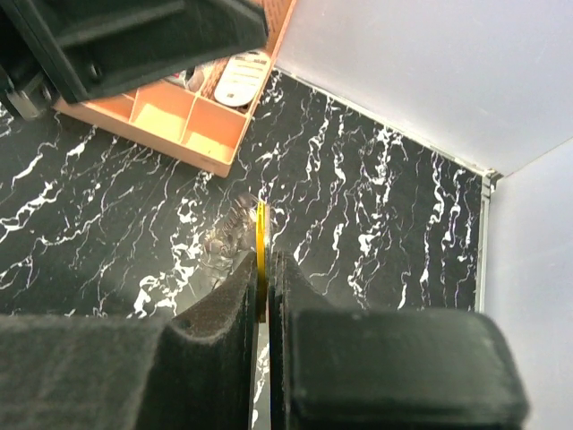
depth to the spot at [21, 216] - 0.462 m
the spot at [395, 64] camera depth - 0.674 m
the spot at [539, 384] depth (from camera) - 0.506 m
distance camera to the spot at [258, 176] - 0.602 m
